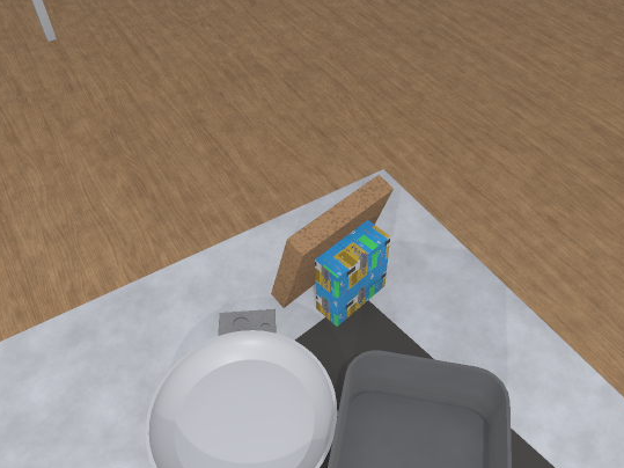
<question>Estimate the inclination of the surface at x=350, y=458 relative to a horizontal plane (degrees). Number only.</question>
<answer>0</answer>
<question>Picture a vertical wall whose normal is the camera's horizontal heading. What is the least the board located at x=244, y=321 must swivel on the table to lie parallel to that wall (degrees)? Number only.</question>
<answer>3</answer>
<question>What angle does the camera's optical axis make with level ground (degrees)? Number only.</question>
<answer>48</answer>
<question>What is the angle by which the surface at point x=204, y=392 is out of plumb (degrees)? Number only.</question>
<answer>90</answer>
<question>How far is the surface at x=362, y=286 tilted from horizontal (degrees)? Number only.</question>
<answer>90</answer>
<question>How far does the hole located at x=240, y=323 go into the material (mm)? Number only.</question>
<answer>5</answer>
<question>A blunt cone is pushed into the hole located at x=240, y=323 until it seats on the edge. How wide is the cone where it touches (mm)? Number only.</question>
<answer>23</answer>
